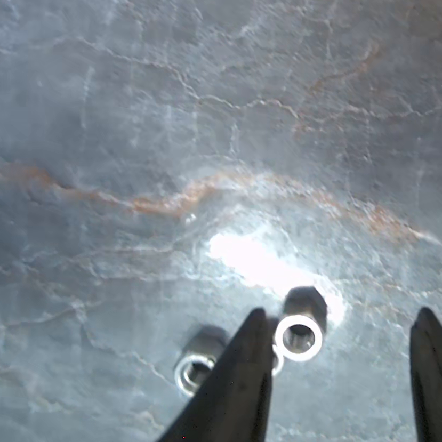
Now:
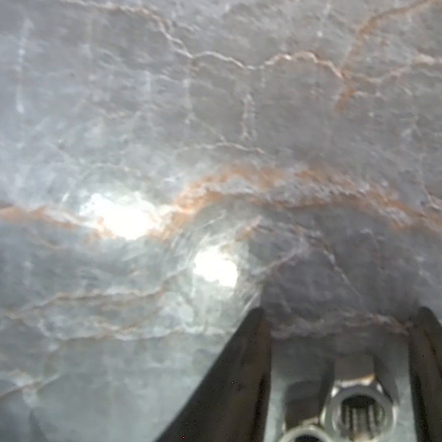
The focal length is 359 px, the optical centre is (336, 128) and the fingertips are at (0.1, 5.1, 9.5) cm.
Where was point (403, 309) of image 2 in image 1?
[333, 272]
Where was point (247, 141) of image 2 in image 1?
[233, 155]
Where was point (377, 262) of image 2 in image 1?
[317, 239]
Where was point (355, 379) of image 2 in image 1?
[298, 314]
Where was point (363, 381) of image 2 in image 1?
[303, 316]
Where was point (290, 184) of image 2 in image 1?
[261, 184]
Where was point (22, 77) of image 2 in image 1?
[85, 104]
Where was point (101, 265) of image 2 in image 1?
[132, 230]
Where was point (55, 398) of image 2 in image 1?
[98, 317]
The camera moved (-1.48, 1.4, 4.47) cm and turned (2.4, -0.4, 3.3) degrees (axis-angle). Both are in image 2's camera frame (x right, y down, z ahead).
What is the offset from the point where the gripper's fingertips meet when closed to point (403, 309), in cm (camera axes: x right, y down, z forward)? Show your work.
Match in image 1: (333, 272)
Lens distortion: small
Corrected for the turn = (333, 272) rotated by (-2.4, 0.4, -3.3) degrees = (344, 290)
Parallax in x = 344 - 403 = -59 px
Pixels from centre = 344 - 336 = 8 px
Depth = (focal length * move right - pixels from centre * move ahead) / parallax = (359 * (-1.48) - 8 * 4.47) / (-59) = (-531.32 - 35.76) / (-59) = -567.08 / (-59) = 9.6 cm
Right of the camera: about 1.8 cm
Down from the camera: about 4.5 cm
Offset = (right, down, depth) - fingertips = (1.8, 4.5, 9.6) - (0.1, 5.1, 9.5) = (1.7, -0.6, 0.1) cm
Between the fingers? yes
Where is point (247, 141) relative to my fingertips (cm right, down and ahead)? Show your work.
Match in image 1: (233, 155)
Lens distortion: small
Corrected for the turn = (233, 155) rotated by (-2.4, 0.4, -3.3) degrees = (237, 176)
Parallax in y = 176 - 141 = 35 px
Pixels from centre = 176 - 128 = 48 px
Depth = (focal length * move down - pixels from centre * move ahead) / parallax = (359 * 1.4 - 48 * 4.47) / 35 = (502.6 - 214.56) / 35 = 288.04 / 35 = 8.2 cm
Right of the camera = (x - centre x) * depth / focal length = (247 - 336) * 8.2 / 359 = -2.0 cm
Down from the camera = (y - centre y) * depth / focal length = (141 - 128) * 8.2 / 359 = 0.3 cm
Offset = (right, down, depth) - fingertips = (-2.0, 0.3, 8.2) - (0.1, 5.1, 9.5) = (-2.1, -4.8, -1.3) cm
Between the fingers? no
